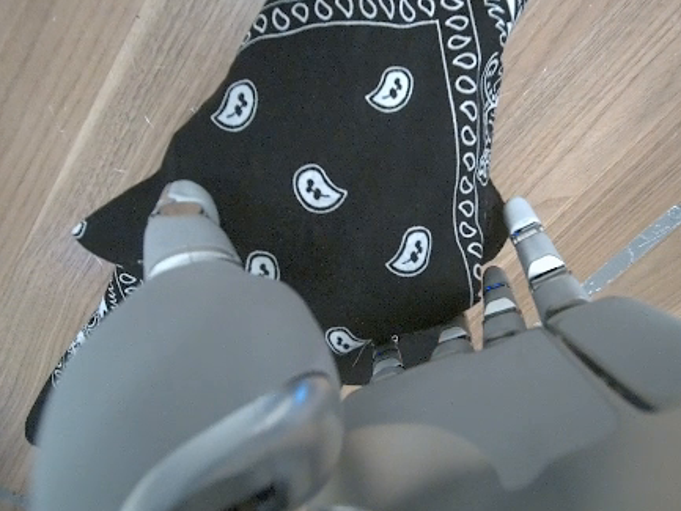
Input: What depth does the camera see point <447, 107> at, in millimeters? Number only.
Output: 145
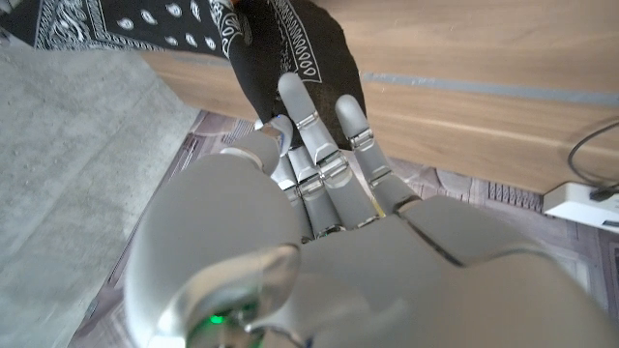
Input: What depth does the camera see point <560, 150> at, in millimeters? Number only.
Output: 407
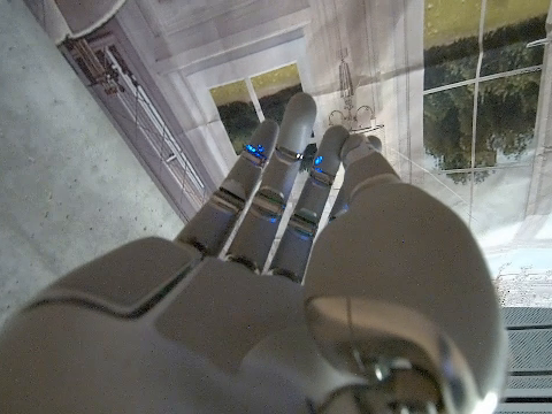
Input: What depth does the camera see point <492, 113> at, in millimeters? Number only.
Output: 354
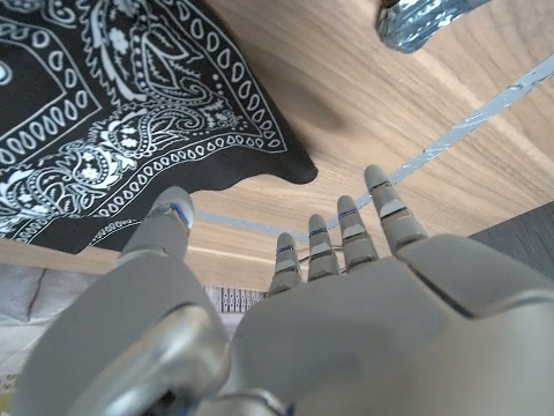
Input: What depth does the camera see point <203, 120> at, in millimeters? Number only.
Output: 188
